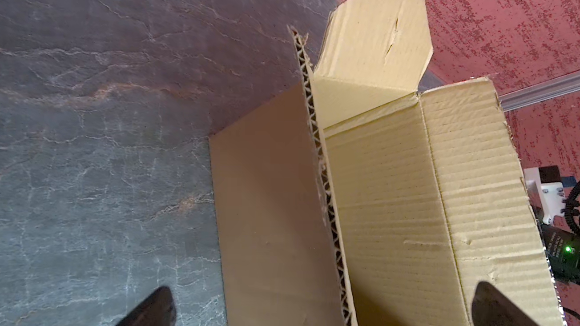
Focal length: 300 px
(1) Please report the distance between the lens and the box at 372,206.
Solution: 0.304m, roughly.
(2) how far sideways is the box at 372,206 from the tool tip
Solution: 0.052m right, roughly.
